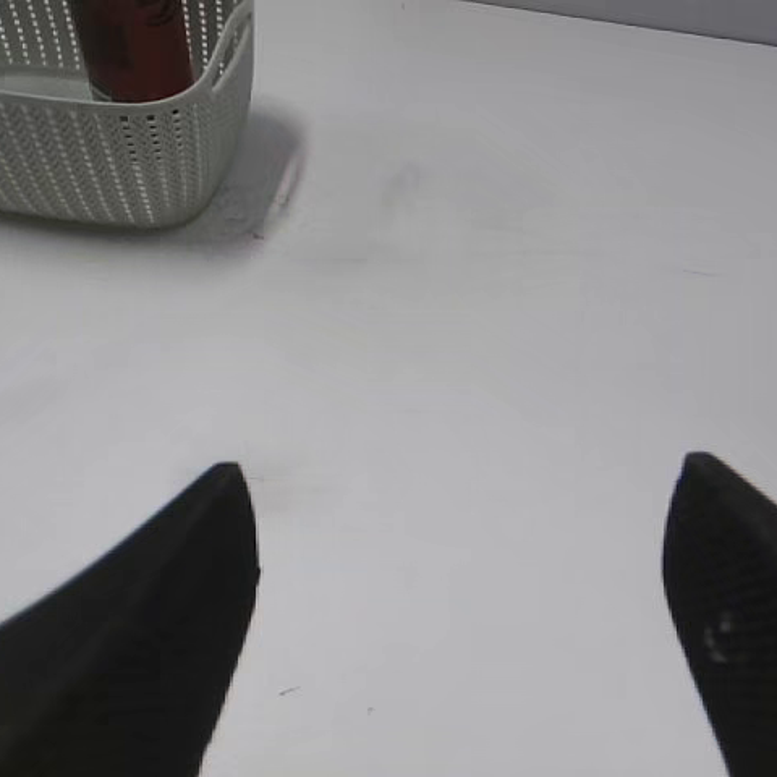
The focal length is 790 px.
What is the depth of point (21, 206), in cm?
42.3
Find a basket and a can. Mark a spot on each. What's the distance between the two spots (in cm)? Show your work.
Basket: at (106, 152), depth ≈ 38.8 cm
Can: at (136, 46), depth ≈ 39.7 cm
Gap across the image ≈ 5.6 cm
Depth gap = 39.7 - 38.8 = 0.9 cm
Total distance = √(gap across the image² + depth gap²) = √(5.6² + 0.9²) = 5.7 cm
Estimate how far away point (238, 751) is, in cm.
28.5
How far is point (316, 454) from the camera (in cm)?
36.5
